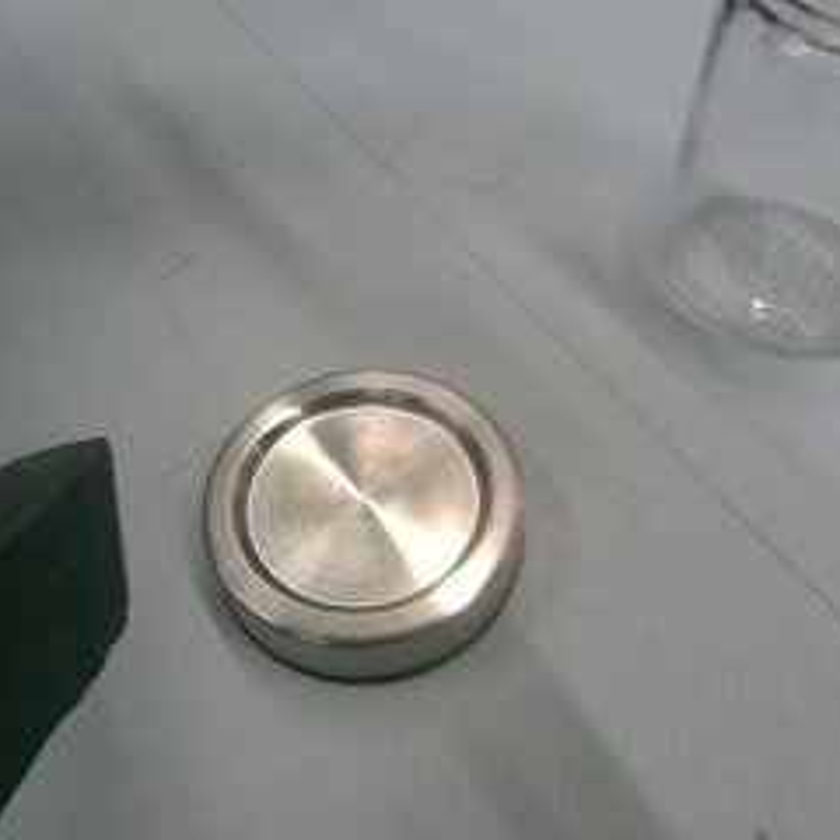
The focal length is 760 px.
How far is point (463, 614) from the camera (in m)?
0.156
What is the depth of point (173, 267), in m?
0.244
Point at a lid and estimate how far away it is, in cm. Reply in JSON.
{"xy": [362, 495], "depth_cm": 17.1}
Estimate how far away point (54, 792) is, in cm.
15.1
